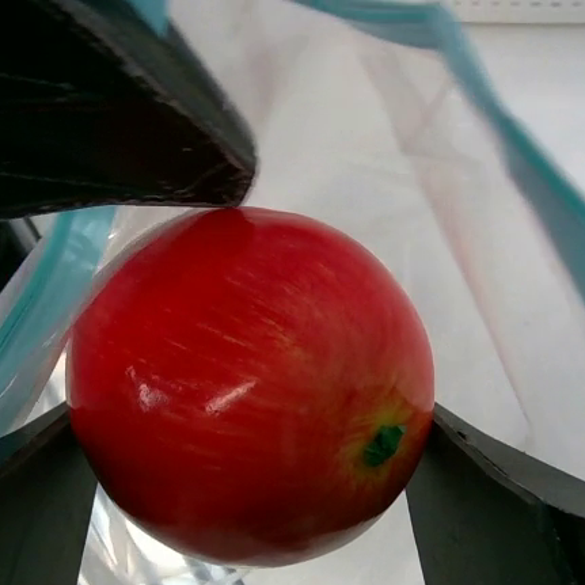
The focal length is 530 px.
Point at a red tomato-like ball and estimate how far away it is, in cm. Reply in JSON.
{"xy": [253, 379], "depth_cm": 9.1}
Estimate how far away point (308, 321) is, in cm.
9.4
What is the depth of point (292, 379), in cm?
9.2
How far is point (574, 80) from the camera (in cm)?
33.3
